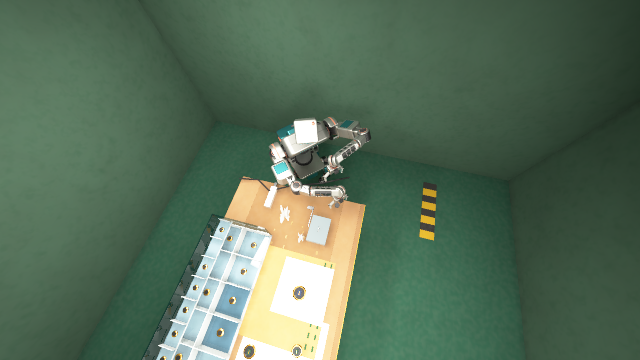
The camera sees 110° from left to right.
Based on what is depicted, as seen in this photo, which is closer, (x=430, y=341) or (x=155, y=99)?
(x=430, y=341)

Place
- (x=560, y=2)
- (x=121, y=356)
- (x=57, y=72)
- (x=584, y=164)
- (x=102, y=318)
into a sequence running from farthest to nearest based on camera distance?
(x=102, y=318), (x=121, y=356), (x=584, y=164), (x=57, y=72), (x=560, y=2)

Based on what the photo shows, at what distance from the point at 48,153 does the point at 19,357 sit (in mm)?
1603

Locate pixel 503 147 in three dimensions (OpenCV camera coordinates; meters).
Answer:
(1.951, -0.346, 2.424)

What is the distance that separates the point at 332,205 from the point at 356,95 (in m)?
1.15

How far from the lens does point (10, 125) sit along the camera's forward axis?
4.761ft

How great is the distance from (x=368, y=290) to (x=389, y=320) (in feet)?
1.07

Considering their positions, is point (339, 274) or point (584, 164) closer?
point (339, 274)

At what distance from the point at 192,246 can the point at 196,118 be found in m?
1.65

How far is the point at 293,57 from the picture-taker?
2119 mm

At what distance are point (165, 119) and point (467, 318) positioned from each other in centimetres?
381.8

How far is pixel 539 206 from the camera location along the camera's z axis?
2.34 meters

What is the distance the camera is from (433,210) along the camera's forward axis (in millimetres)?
2744

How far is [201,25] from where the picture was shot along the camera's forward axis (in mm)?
2073

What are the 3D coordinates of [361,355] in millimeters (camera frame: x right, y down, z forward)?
(392, 1658, 2154)

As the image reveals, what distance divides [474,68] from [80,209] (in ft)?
11.28

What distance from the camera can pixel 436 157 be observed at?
2.86m

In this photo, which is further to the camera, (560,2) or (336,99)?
(336,99)

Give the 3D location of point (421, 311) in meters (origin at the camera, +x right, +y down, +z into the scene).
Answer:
(1.023, 1.326, 2.298)

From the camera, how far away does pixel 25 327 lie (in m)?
1.75

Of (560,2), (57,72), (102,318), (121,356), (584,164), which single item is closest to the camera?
(560,2)

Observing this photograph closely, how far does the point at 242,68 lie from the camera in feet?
7.87

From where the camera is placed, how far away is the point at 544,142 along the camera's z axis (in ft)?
7.31
